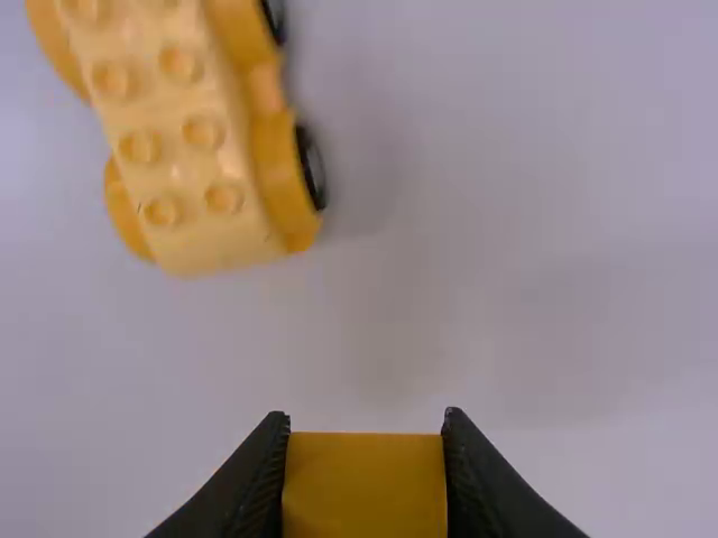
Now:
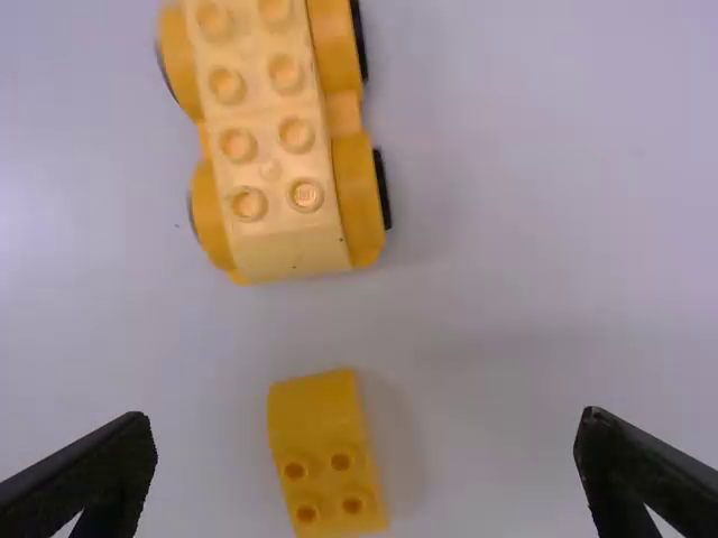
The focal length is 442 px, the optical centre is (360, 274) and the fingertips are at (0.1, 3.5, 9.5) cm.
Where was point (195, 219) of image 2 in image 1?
[113, 218]
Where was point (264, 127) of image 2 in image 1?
[165, 126]
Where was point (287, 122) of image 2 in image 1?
[190, 121]
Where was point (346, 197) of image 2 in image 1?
[268, 187]
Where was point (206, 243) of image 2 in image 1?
[128, 239]
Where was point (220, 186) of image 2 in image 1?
[130, 193]
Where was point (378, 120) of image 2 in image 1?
[303, 84]
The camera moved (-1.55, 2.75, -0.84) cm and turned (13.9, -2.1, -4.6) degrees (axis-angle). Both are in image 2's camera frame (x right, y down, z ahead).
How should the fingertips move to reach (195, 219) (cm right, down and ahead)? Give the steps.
Match in image 1: (113, 218)
Lens distortion: small
With the camera's turn undone = (113, 218) rotated by (-13.9, 2.1, 4.6) degrees = (136, 307)
Shift in y = 307 − 219 = 88 px
Pixels from centre = 307 − 274 = 33 px
Depth = (focal length × move down − pixels from centre × move ahead) / shift = (442 × 2.75 − 33 × (-0.84)) / 88 = (1215.5 − (-27.72)) / 88 = 1243.22 / 88 = 14.1 cm
Right of the camera = (x − centre x) × depth / focal length = (195 − 360) × 14.1 / 442 = -5.3 cm
Down from the camera = (y − centre y) × depth / focal length = (219 − 274) × 14.1 / 442 = -1.8 cm
Offset = (right, down, depth) − fingertips = (-5.3, -1.8, 14.1) − (0.1, 3.5, 9.5) = (-5.4, -5.3, 4.6) cm
Is that point where the fingertips would close? no
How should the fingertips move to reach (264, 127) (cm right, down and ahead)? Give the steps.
Match in image 1: (165, 126)
Lens distortion: small
With the camera's turn undone = (165, 126) rotated by (-13.9, 2.1, 4.6) degrees = (201, 226)
Shift in y = 226 − 127 = 99 px
Pixels from centre = 226 − 274 = -48 px
Depth = (focal length × move down − pixels from centre × move ahead) / shift = (442 × 2.75 − (-48) × (-0.84)) / 99 = (1215.5 − 40.32) / 99 = 1175.18 / 99 = 11.9 cm
Right of the camera = (x − centre x) × depth / focal length = (264 − 360) × 11.9 / 442 = -2.6 cm
Down from the camera = (y − centre y) × depth / focal length = (127 − 274) × 11.9 / 442 = -4.0 cm
Offset = (right, down, depth) − fingertips = (-2.6, -4.0, 11.9) − (0.1, 3.5, 9.5) = (-2.7, -7.5, 2.4) cm
Is that point where the fingertips would close? no
